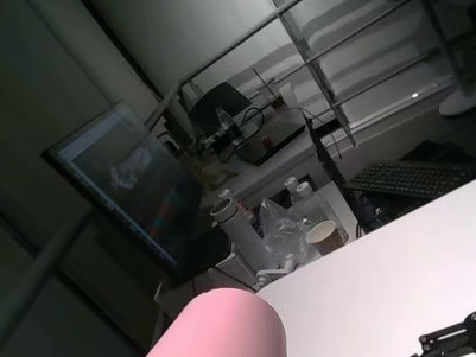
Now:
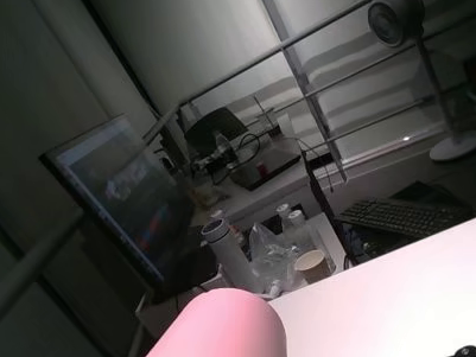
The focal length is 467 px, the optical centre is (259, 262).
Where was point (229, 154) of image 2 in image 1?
[234, 131]
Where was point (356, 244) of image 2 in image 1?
[368, 211]
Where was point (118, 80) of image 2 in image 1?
[115, 65]
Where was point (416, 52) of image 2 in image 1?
[417, 4]
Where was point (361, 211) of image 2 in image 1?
[370, 177]
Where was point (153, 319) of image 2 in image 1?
[172, 304]
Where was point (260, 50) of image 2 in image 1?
[256, 19]
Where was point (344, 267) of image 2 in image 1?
[357, 235]
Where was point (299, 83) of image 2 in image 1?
[299, 49]
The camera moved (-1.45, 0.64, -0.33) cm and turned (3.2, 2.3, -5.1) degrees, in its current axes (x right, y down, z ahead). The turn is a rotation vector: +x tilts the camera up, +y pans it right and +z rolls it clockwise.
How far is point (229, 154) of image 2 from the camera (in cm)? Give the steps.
Same point in image 1: (234, 131)
Lens distortion: small
With the camera's turn undone = (234, 131) rotated by (-3.2, -2.3, 5.1) degrees = (226, 156)
Shift in x = 226 − 229 = -3 px, too small to triangulate
Depth ≈ 210.9 cm
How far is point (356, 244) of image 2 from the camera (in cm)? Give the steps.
Same point in image 1: (368, 211)
Lens distortion: small
With the camera's turn undone = (368, 211) rotated by (-3.2, -2.3, 5.1) degrees = (351, 246)
Shift in x = 351 − 356 = -5 px, too small to triangulate
Depth ≈ 134.7 cm
